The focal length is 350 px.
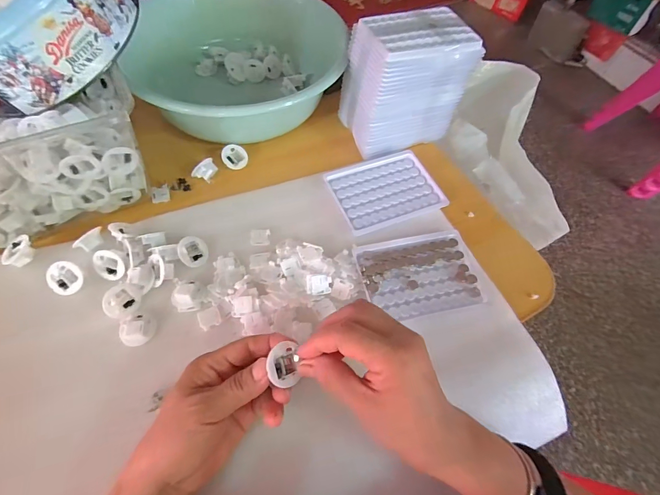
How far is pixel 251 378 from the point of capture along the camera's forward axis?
0.865 ft

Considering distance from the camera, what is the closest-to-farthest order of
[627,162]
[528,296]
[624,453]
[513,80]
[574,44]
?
[528,296], [513,80], [624,453], [627,162], [574,44]

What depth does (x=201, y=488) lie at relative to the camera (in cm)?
26.5

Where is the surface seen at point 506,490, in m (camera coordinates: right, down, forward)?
(0.118, 0.163, 0.244)

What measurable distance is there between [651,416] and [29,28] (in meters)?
1.561

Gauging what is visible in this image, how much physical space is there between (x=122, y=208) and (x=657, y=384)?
1492 millimetres

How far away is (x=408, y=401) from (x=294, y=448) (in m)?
0.129

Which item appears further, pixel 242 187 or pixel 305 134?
pixel 305 134

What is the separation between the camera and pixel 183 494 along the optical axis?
254 mm

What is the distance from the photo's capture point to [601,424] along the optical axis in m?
1.023

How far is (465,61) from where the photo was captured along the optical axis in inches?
16.08

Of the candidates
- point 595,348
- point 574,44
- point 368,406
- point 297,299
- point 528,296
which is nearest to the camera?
point 368,406

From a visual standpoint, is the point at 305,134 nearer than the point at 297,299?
No

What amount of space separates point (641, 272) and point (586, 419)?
642 mm

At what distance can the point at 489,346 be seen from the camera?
0.357m

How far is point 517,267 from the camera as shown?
41.7 cm

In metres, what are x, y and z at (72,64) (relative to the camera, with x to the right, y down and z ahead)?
(-0.227, -0.161, 0.305)

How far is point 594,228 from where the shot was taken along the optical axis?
133.3 cm

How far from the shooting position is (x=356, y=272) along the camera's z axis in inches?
14.93

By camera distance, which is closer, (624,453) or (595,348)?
(624,453)

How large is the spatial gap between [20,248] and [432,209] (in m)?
0.445

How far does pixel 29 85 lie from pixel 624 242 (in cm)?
178.0

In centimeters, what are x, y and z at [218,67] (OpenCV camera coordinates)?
(-17.9, -28.8, 55.8)
